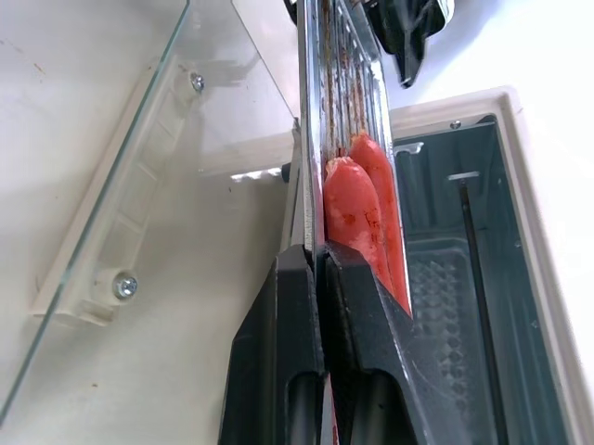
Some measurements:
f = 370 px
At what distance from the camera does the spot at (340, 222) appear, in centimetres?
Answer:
10
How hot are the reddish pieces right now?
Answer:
The photo can't show their temperature, so I can't tell.
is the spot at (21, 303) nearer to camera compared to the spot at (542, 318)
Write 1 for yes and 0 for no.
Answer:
1
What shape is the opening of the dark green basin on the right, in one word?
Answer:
Rectangular
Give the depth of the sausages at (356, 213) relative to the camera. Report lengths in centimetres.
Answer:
10
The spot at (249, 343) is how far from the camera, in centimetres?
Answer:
6
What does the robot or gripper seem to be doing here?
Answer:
It seems to be handling reddish, sausage-like pieces with a metal rack or tongs.
